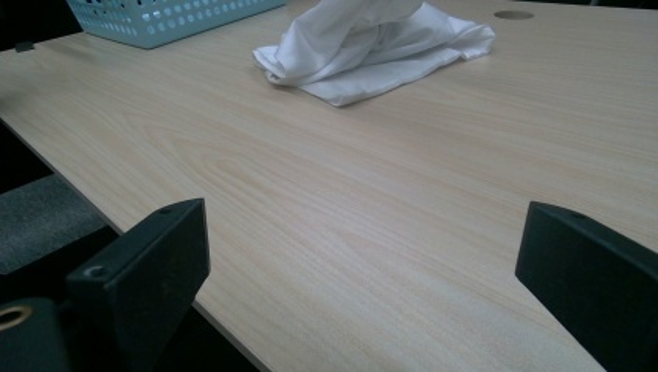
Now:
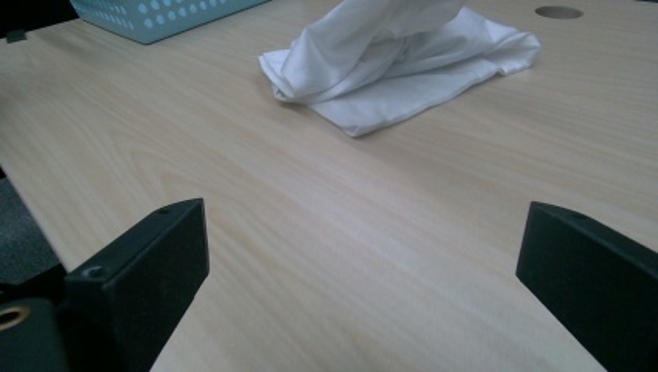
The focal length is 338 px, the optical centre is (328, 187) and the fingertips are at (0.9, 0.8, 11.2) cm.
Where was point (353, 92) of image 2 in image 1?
[337, 75]
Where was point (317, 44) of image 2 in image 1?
[304, 33]
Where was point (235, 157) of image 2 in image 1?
[236, 125]
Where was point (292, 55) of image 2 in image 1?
[283, 43]
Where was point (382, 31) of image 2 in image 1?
[359, 21]
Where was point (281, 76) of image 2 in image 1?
[274, 62]
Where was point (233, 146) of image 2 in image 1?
[234, 118]
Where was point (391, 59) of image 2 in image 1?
[369, 48]
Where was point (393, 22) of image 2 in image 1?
[368, 11]
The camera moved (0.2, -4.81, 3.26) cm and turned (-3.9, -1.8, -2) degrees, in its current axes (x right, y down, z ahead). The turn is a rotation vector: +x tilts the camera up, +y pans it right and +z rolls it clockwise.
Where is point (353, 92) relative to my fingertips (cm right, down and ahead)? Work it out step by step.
Match in image 1: (337, 75)
Lens distortion: small
With the camera's turn undone = (337, 75) rotated by (3.9, 1.8, 2) degrees = (352, 49)
Disparity in y = 49 - 92 = -43 px
Pixels from centre = 49 - 187 = -138 px
Depth = (focal length · move down - pixels from centre · move ahead) / disparity = (338 · (-4.81) - (-138) · 3.26) / (-43) = (-1625.78 - (-449.88)) / (-43) = -1175.9 / (-43) = 27.3 cm
Right of the camera = (x - centre x) · depth / focal length = (353 - 328) · 27.3 / 338 = 2.0 cm
Down from the camera = (y - centre y) · depth / focal length = (92 - 187) · 27.3 / 338 = -7.7 cm
Offset = (right, down, depth) - fingertips = (2.0, -7.7, 27.3) - (0.9, 0.8, 11.2) = (1.1, -8.5, 16.1) cm
If I closed now, would that point be between the fingertips? no
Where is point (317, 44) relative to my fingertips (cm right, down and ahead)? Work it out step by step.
Match in image 1: (304, 33)
Lens distortion: small
With the camera's turn undone = (304, 33) rotated by (3.9, 1.8, 2) degrees = (320, 4)
Disparity in y = 4 - 44 = -40 px
Pixels from centre = 4 - 187 = -183 px
Depth = (focal length · move down - pixels from centre · move ahead) / disparity = (338 · (-4.81) - (-183) · 3.26) / (-40) = (-1625.78 - (-596.58)) / (-40) = -1029.2 / (-40) = 25.7 cm
Right of the camera = (x - centre x) · depth / focal length = (317 - 328) · 25.7 / 338 = -0.8 cm
Down from the camera = (y - centre y) · depth / focal length = (44 - 187) · 25.7 / 338 = -10.9 cm
Offset = (right, down, depth) - fingertips = (-0.8, -10.9, 25.7) - (0.9, 0.8, 11.2) = (-1.7, -11.7, 14.5) cm
If I closed now, would that point be between the fingertips? no
